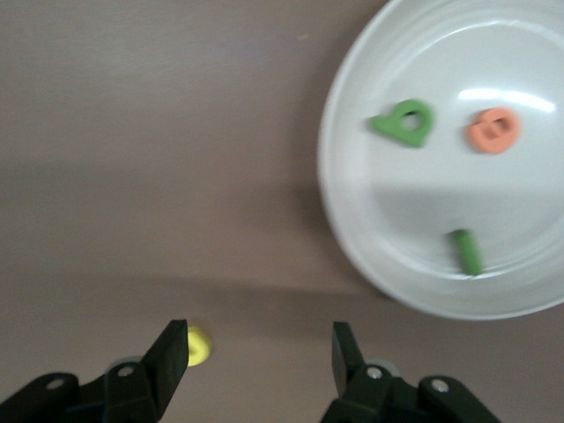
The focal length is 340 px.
Q: The spot at [18, 312] is further than the spot at [269, 48] by how much? Round it.
A: 5 cm
Q: Let me know the depth of the spot at [543, 404]. Round it.
A: 25 cm
Q: distance camera the spot at [179, 107]
Round it.
A: 20 cm
Q: Distance between the spot at [18, 312] and the spot at [291, 115] please
Round it.
A: 24 cm
